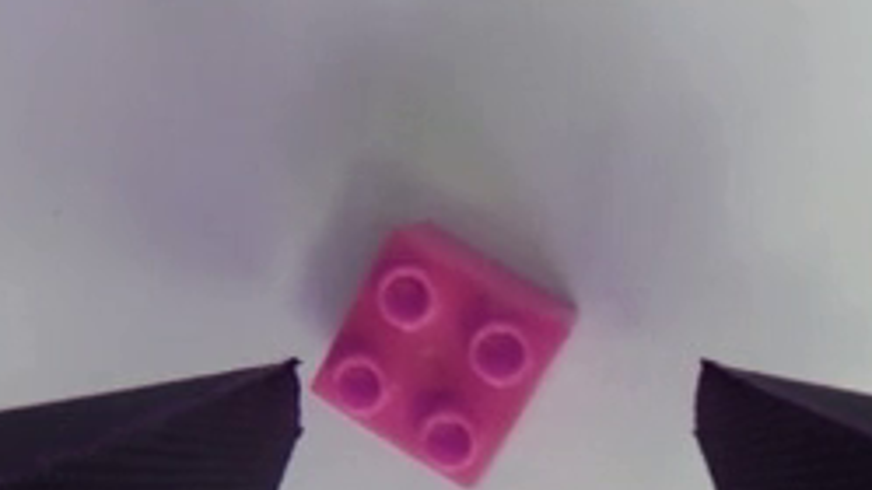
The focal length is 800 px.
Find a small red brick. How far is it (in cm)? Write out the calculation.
Location: (446, 351)
Edges: (352, 300), (528, 402)
Size in pixels = √((528 - 352)² + (402 - 300)²) = 203 px
Actual size ≈ 3.2 cm
Depth = focal length · actual size / size in pixels = 800 · 3.2 / 203 = 12.6 cm
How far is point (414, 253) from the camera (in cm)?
12.4
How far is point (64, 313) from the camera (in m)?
0.15
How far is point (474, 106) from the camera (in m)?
0.14
